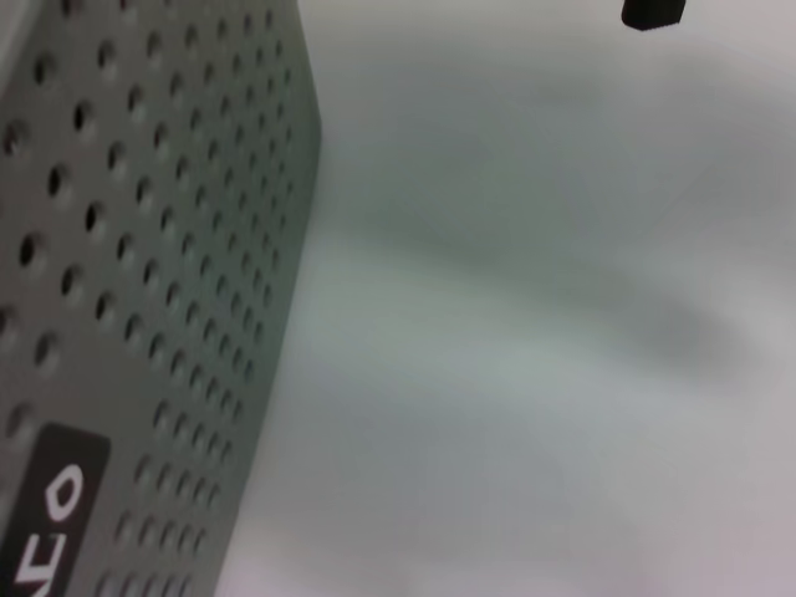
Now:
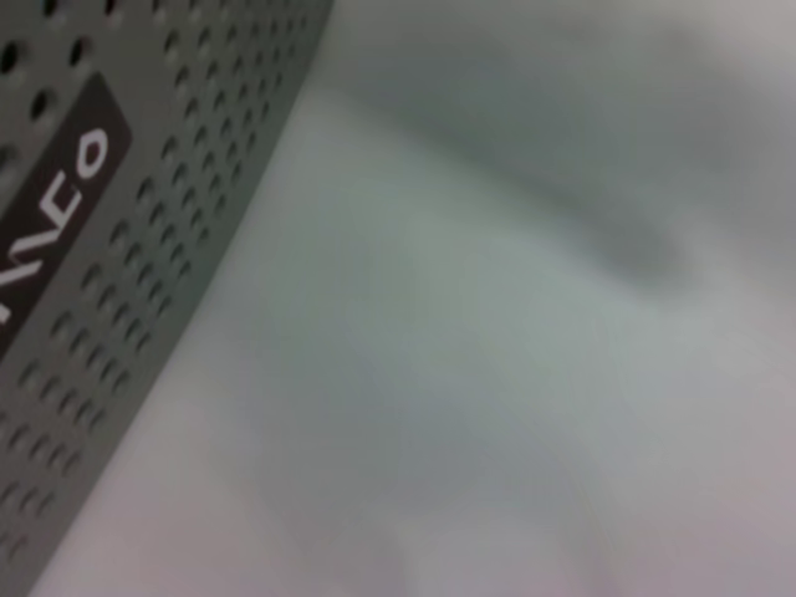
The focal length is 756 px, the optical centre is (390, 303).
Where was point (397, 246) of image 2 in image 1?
[436, 387]
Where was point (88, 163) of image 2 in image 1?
[63, 503]
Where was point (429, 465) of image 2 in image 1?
out of view
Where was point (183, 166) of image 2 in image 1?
[182, 414]
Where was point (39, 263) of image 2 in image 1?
out of view
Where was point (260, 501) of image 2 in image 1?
out of view
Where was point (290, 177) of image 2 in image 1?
[311, 334]
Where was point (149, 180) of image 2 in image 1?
[145, 456]
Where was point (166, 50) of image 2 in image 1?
[127, 339]
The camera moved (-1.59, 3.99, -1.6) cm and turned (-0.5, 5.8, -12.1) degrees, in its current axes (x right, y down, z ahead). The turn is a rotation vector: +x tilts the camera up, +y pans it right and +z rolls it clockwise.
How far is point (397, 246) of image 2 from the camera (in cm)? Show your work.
Match in image 1: (436, 387)
Lens distortion: small
With the camera's turn undone = (436, 387) rotated by (0.5, -5.8, 12.1) degrees = (342, 380)
Parallax in y = 380 - 246 = 134 px
Pixels from centre = 380 - 303 = 77 px
Depth = (focal length * move down - pixels from centre * move ahead) / parallax = (756 * 3.99 - 77 * (-1.6)) / 134 = (3016.44 - (-123.2)) / 134 = 3139.64 / 134 = 23.4 cm
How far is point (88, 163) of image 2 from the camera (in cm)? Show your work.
Match in image 1: (63, 503)
Lens distortion: small
With the camera's turn undone = (63, 503) rotated by (0.5, -5.8, 12.1) degrees = (-68, 422)
Parallax in y = 422 - 163 = 259 px
Pixels from centre = 422 - 303 = 119 px
Depth = (focal length * move down - pixels from centre * move ahead) / parallax = (756 * 3.99 - 119 * (-1.6)) / 259 = (3016.44 - (-190.4)) / 259 = 3206.84 / 259 = 12.4 cm
